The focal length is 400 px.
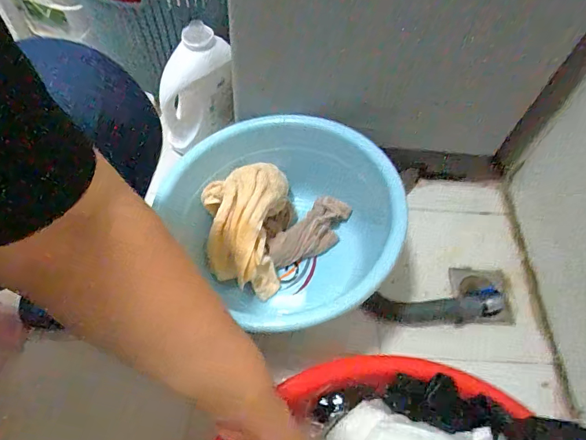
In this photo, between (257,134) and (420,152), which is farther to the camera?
(420,152)

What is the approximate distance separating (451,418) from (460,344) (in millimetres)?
229

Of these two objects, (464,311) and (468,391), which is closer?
(468,391)

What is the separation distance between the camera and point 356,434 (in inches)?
18.04

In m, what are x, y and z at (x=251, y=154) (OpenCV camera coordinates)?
(-0.081, -0.126, 0.768)

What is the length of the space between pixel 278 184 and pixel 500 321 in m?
0.461

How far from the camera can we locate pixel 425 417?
0.467m

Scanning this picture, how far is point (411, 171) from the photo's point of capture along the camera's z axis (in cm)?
85.7

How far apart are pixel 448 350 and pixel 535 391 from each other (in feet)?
0.462

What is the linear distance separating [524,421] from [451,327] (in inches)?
9.13

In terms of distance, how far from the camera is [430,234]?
0.796 m

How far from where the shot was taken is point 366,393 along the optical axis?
1.585 ft

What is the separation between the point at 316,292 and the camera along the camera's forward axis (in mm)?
727

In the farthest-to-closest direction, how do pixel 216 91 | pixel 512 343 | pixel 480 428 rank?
1. pixel 216 91
2. pixel 512 343
3. pixel 480 428

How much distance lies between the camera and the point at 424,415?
46.8cm

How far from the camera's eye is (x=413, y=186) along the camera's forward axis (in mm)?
855

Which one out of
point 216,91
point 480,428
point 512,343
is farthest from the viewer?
point 216,91

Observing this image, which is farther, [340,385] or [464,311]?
[464,311]

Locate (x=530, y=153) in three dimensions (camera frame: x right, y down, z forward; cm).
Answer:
(46.3, -13.0, 77.8)

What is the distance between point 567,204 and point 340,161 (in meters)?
0.464

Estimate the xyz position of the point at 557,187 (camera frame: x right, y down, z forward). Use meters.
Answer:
(0.520, -0.063, 0.784)

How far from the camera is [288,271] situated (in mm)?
709

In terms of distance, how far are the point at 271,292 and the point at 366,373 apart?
0.791 ft
